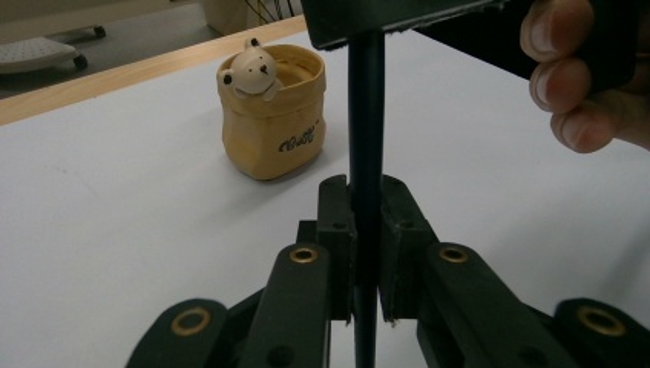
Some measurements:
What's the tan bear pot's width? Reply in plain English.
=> Probably around 0.07m.
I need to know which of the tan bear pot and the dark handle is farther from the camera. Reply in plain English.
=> My answer is the tan bear pot.
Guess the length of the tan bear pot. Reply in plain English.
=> 0.10m end to end.
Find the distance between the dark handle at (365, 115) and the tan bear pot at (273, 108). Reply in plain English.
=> Best guess: 0.16m.
